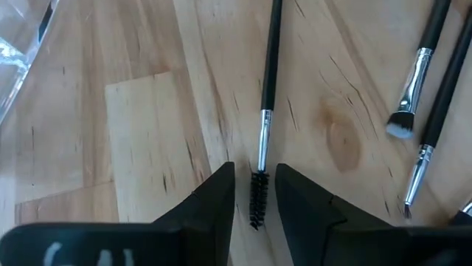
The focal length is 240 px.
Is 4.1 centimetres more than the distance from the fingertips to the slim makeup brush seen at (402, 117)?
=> No
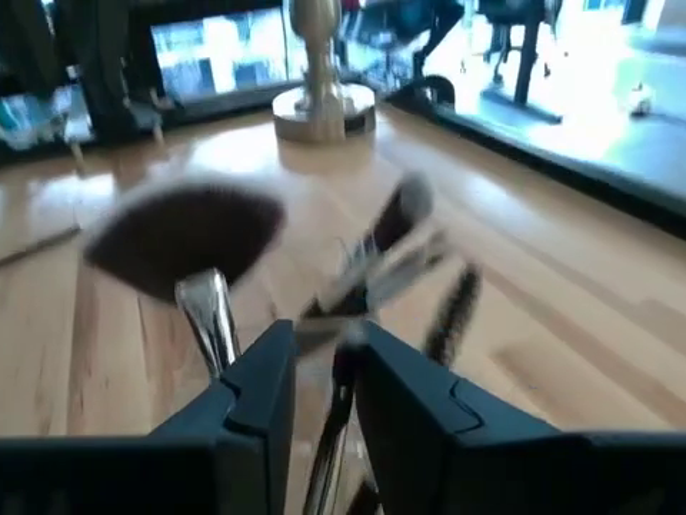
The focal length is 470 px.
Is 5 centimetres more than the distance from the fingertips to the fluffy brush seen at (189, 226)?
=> No
